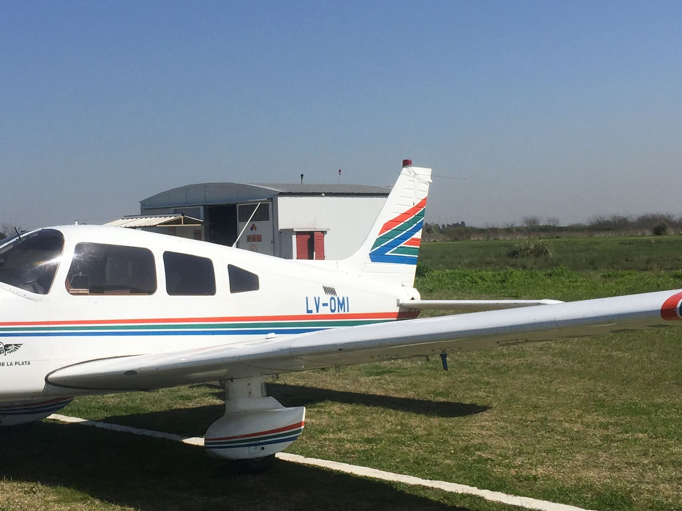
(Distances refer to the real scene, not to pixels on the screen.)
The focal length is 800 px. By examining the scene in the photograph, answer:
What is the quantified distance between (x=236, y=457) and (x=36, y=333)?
2.01 m

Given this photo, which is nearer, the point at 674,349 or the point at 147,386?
the point at 147,386

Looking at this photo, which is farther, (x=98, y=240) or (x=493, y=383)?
(x=493, y=383)

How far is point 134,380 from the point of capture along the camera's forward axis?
687cm

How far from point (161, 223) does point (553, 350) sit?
55.4ft

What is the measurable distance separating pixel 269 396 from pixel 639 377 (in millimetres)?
6532

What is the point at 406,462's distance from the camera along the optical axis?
7680mm

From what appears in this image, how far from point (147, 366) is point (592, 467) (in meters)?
4.11

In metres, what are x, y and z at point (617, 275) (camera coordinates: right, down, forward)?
(10.27, 0.74, 31.02)

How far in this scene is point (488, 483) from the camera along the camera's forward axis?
6987mm

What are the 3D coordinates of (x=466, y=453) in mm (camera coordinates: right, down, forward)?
(1205, 1924, 8008)

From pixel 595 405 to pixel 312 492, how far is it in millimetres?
4845

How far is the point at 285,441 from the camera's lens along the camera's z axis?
7.07m

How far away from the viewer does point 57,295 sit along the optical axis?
6.85 meters

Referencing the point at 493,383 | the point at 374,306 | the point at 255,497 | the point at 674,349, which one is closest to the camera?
the point at 255,497

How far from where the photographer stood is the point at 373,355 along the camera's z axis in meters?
6.19

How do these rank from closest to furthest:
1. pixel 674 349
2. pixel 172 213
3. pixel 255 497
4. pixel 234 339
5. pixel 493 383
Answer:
1. pixel 255 497
2. pixel 234 339
3. pixel 493 383
4. pixel 674 349
5. pixel 172 213

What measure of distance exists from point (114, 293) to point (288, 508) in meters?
2.49

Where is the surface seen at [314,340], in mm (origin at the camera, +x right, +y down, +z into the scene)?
(-216, 662, 6320)

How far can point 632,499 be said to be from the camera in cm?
664

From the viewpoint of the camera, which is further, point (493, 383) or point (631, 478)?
point (493, 383)

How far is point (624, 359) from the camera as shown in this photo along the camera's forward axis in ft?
44.7

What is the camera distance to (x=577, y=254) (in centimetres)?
5378
